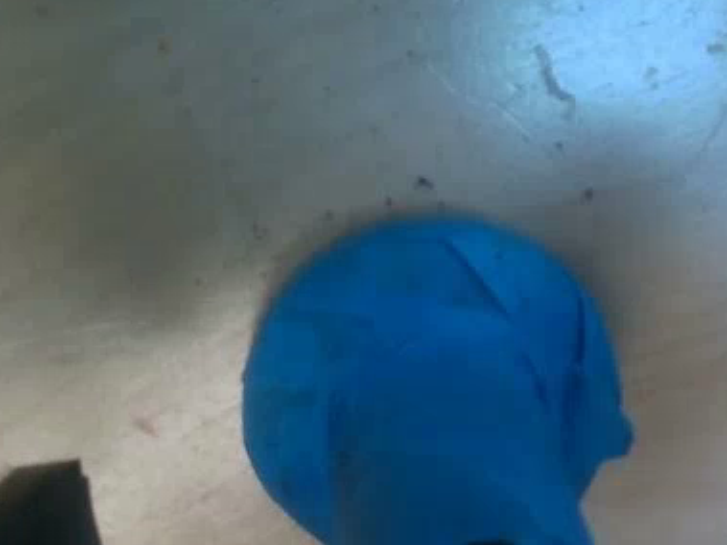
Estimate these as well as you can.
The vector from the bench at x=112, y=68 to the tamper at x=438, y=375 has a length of 60 millimetres.
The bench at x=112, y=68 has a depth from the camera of 152 millimetres.
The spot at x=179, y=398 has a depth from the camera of 164 millimetres.
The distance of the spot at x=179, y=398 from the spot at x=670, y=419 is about 70 millimetres.
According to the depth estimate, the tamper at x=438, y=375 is 130 millimetres from the camera.
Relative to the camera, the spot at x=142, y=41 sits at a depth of 151 millimetres.
